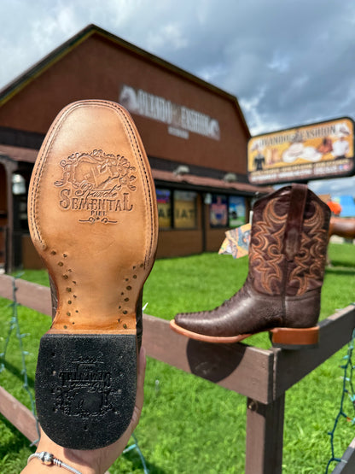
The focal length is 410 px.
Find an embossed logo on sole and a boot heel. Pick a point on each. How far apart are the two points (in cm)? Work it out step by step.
Embossed logo on sole: at (96, 185), depth ~ 34.5 cm
Boot heel: at (86, 388), depth ~ 31.6 cm
Gap in the image plane ~ 15.9 cm
Depth gap = 34.5 - 31.6 = 2.9 cm
Total distance = sqrt(gap in the image plane**2 + depth gap**2) = sqrt(15.9**2 + 2.9**2) = 16.2 cm
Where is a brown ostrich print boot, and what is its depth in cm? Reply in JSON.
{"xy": [92, 269], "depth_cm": 35.4}
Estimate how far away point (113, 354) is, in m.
0.328
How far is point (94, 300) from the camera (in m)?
0.351
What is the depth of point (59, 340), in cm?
32.8
